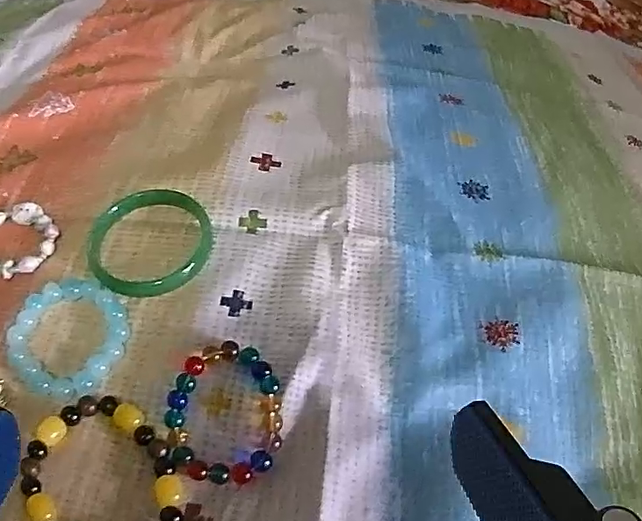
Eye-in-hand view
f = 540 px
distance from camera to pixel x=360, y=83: 43.6 cm.
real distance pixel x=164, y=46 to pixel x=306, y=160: 22.9 cm.
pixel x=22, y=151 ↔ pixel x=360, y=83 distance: 27.7 cm.
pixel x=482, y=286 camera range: 29.8 cm.
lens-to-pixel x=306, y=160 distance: 35.6 cm.
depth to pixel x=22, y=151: 35.7 cm.
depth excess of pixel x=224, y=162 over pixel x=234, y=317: 7.9 cm.
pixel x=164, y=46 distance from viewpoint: 47.5 cm.
